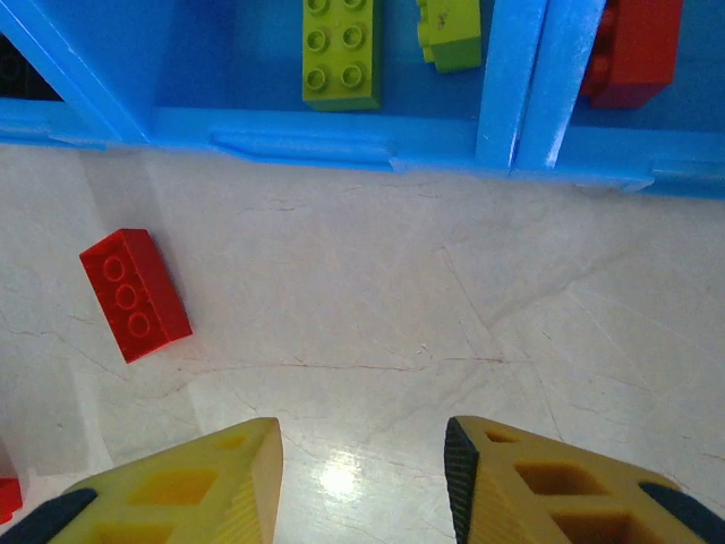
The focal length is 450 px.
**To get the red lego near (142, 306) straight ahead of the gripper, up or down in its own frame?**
Down.

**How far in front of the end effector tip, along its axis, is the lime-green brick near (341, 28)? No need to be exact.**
15 cm.

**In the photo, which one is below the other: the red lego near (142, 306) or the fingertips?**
The fingertips.

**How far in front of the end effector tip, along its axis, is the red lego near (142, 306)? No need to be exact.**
13 cm.

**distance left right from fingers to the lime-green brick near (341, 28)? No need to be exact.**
1 cm to the left.

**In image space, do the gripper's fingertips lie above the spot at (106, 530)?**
Yes.

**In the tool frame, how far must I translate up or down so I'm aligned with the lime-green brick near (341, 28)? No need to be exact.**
8 cm up.

